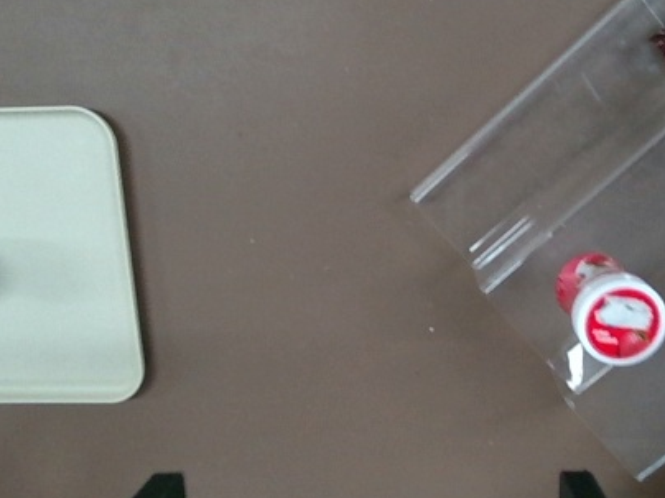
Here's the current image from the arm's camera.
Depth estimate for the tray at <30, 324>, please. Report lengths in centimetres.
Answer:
approx. 61.4cm
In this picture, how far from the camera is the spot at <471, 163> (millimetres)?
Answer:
approx. 520mm
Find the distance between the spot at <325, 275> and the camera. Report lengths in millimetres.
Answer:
approx. 561mm
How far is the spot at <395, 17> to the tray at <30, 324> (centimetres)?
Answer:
approx. 42.6cm
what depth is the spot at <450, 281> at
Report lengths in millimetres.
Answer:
approx. 544mm
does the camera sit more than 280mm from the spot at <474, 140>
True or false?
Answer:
true
